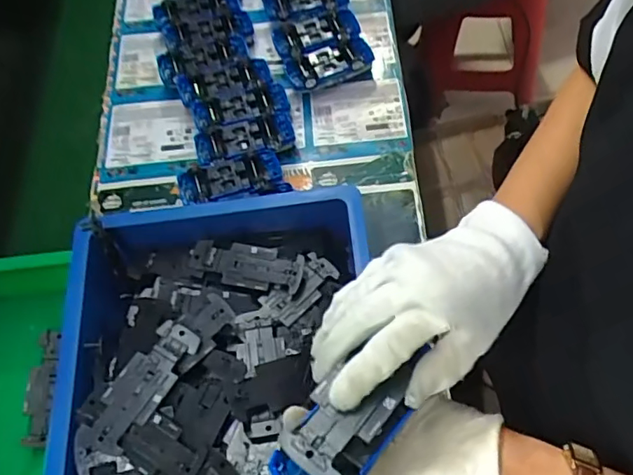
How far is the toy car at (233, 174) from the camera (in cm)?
69.8
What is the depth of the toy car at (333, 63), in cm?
78.4
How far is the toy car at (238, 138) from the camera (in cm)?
72.6
